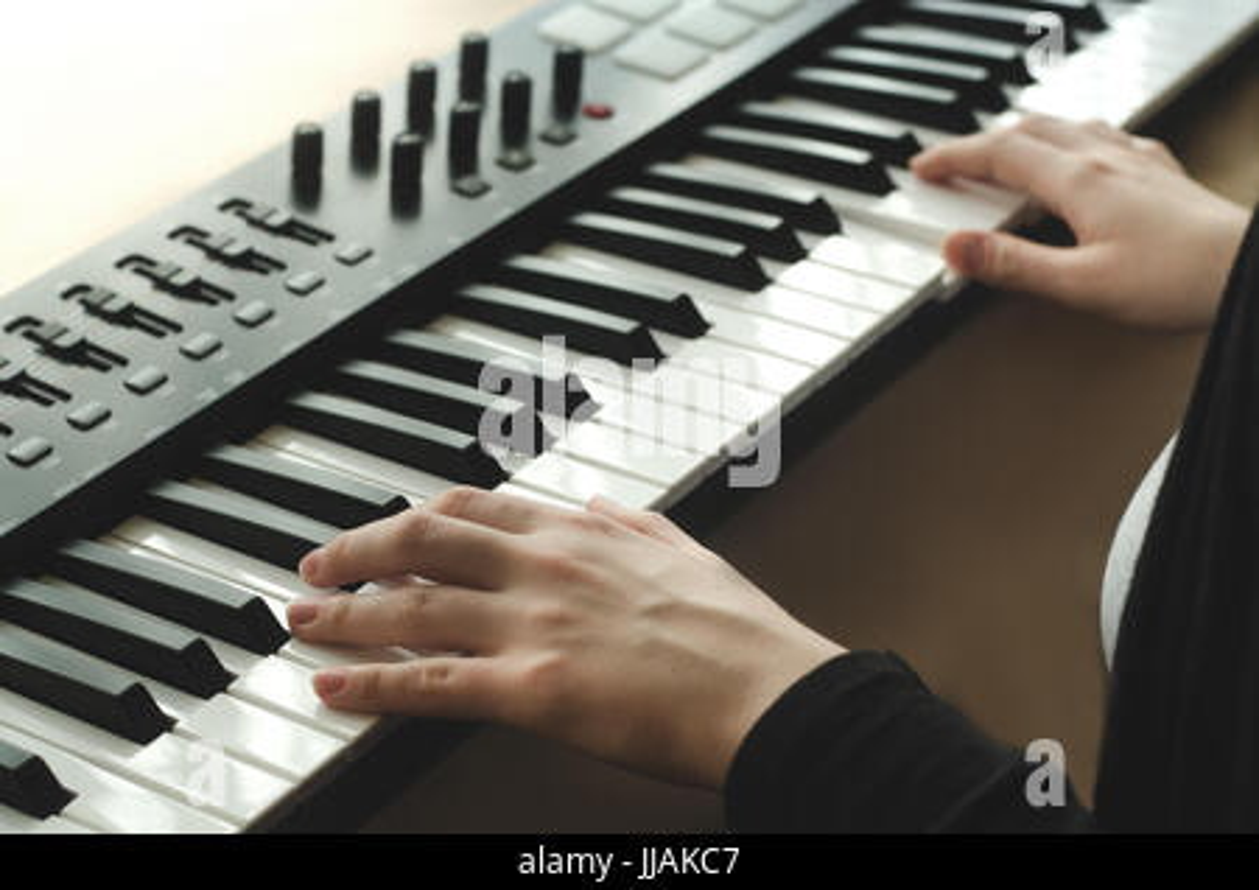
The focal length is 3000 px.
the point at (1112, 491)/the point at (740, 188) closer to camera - The point at (740, 188)
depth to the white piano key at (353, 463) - 1.020 m
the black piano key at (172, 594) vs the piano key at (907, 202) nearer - The black piano key
